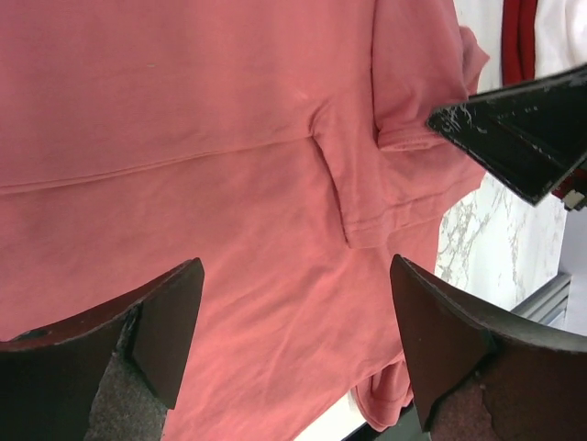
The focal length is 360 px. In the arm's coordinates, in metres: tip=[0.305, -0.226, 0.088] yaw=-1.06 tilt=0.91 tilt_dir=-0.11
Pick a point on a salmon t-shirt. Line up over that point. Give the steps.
Salmon t-shirt: pixel (248, 137)
Going straight down, the gripper lands at: (215, 234)
Offset right in the picture ≈ 0.023 m
Offset up in the picture ≈ 0.056 m
Picture right, in the arm's axes = (cos(yaw), sin(yaw)) = (cos(-1.06), sin(-1.06)) = (0.489, -0.872)
Picture up, in the arm's axes = (-sin(yaw), cos(yaw)) = (0.872, 0.489)
Move = offset right × picture right + offset up × picture up = 0.023 × (0.489, -0.872) + 0.056 × (0.872, 0.489) = (0.060, 0.007) m
New position = tip + move = (0.305, -0.226) + (0.060, 0.007) = (0.365, -0.219) m
Distance to move = √(0.060² + 0.007²) = 0.060 m
Already lined up (within 0.02 m)? 0.060 ≥ 0.02, so no
